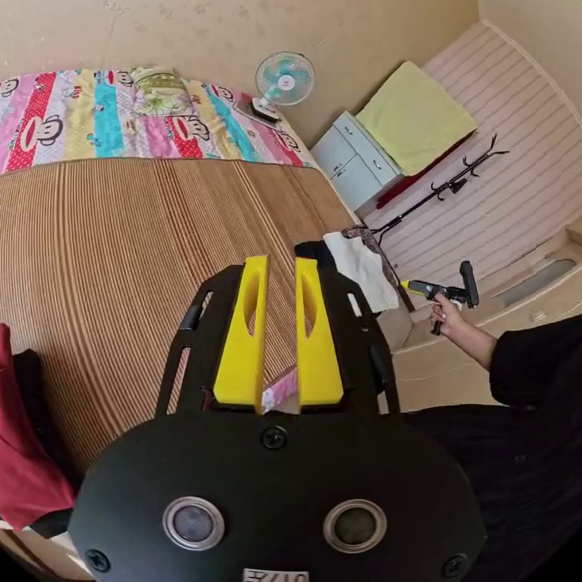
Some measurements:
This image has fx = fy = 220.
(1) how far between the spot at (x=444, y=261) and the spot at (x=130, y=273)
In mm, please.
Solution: The distance is about 2890 mm.
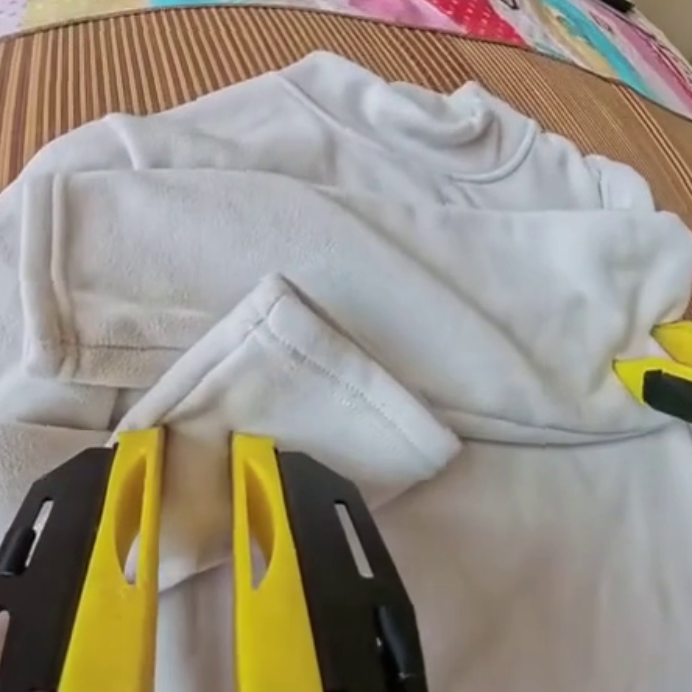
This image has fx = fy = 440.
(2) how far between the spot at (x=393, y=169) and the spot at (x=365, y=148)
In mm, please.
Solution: The distance is about 22 mm.
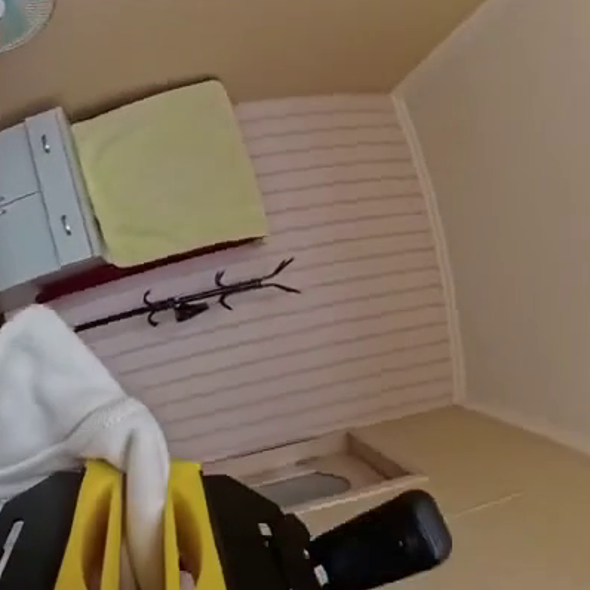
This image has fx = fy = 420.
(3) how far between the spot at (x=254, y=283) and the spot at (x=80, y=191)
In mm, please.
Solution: The distance is about 1203 mm.
